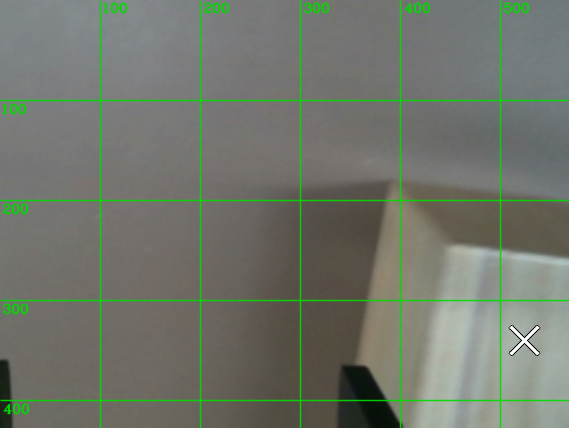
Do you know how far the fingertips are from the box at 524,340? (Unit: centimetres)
about 31.9 cm
